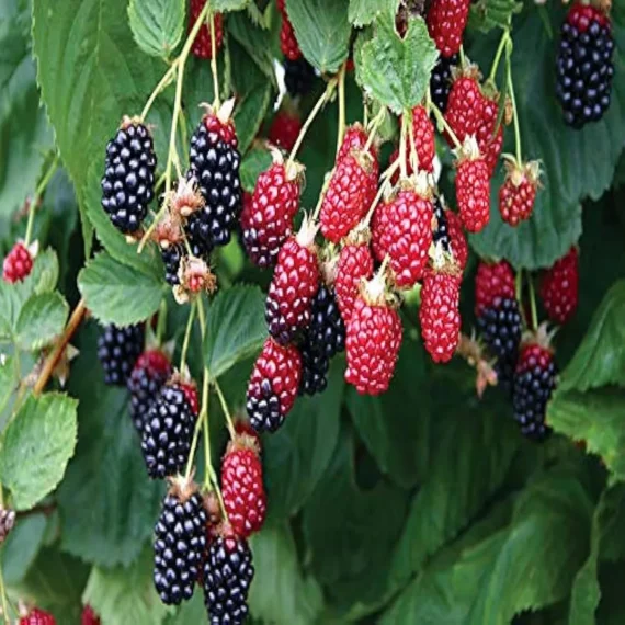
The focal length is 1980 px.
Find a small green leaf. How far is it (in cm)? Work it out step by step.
Pixel: (397, 64)
Endpoints: (390, 109), (410, 19)
Size in the image = √((410 − 390)² + (109 − 19)²) = 92 px
Physical size ≈ 1.8 cm
Depth = focal length × physical size ÷ size in the image = 1980 × 1.8 ÷ 92 = 38.7 cm
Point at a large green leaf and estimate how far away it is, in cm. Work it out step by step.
Pixel: (104, 473)
Endpoints: (91, 324), (113, 565)
Size in the image = √((113 − 91)² + (565 − 324)²) = 242 px
Physical size ≈ 6.9 cm
Depth = focal length × physical size ÷ size in the image = 1980 × 6.9 ÷ 242 = 56.5 cm
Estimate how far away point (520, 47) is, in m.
0.536
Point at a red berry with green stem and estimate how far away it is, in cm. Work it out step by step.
Pixel: (561, 287)
Endpoints: (555, 321), (572, 247)
Size in the image = √((572 − 555)² + (321 − 247)²) = 76 px
Physical size ≈ 2.1 cm
Depth = focal length × physical size ÷ size in the image = 1980 × 2.1 ÷ 76 = 54.7 cm
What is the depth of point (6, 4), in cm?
53.1
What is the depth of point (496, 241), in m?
0.530
